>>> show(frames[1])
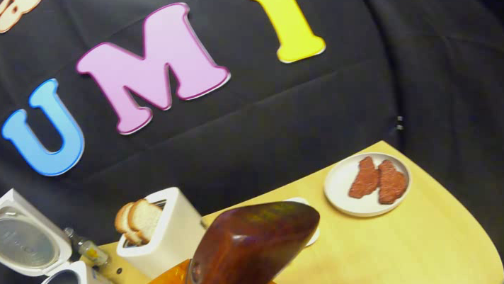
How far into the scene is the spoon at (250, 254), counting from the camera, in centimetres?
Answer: ~5.7 centimetres
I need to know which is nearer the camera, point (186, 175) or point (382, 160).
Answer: point (382, 160)
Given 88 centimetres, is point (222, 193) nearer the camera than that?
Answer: yes
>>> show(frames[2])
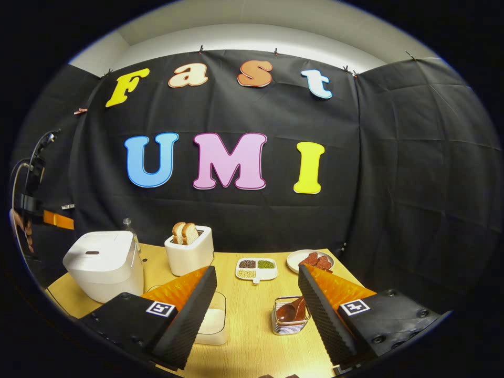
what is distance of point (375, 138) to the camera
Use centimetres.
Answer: ~78.2 centimetres
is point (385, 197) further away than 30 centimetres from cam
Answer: yes
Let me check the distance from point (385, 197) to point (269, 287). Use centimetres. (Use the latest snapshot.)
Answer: ~79.2 centimetres
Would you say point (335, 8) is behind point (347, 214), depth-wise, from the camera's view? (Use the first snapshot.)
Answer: yes
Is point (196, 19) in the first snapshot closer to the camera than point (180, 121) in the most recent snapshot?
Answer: yes
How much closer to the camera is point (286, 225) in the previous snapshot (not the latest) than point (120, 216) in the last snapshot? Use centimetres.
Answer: 64.5 centimetres
